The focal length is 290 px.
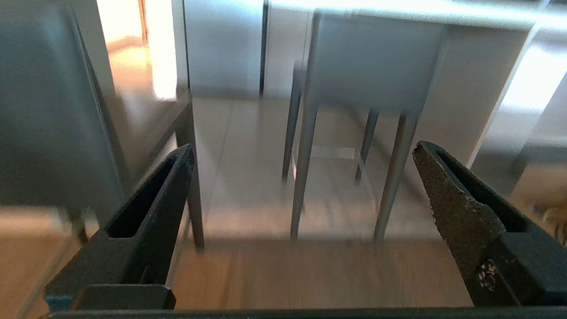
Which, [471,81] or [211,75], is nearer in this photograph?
[471,81]

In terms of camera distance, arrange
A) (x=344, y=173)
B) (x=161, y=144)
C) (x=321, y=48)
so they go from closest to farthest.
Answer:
(x=161, y=144)
(x=321, y=48)
(x=344, y=173)

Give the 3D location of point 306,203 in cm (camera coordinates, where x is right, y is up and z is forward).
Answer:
(9.7, -19.1, 128.9)

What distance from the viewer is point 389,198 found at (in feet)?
3.416

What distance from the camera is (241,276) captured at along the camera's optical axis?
0.934 meters

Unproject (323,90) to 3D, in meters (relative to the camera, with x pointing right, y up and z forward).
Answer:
(0.112, 0.209, 0.843)

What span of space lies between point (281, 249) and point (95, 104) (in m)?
0.853

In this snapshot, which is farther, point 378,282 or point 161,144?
point 378,282

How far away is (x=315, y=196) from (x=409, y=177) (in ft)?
1.737

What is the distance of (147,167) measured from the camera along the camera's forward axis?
0.472 meters

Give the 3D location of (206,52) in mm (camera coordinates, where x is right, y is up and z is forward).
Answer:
(-641, 888, 2320)

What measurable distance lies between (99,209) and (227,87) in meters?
2.242

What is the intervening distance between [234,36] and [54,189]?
2182 millimetres

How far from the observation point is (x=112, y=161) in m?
0.357

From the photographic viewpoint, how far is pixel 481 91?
970 mm

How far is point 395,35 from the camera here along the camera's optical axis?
0.768m

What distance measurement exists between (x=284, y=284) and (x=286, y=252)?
0.440ft

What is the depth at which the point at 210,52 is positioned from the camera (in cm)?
232.2

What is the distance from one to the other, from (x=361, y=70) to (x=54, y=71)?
718 mm

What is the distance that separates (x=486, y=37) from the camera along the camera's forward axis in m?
0.956

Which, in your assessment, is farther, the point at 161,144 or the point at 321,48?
the point at 321,48

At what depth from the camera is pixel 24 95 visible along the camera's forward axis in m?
0.290

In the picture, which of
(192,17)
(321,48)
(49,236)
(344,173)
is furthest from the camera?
(192,17)
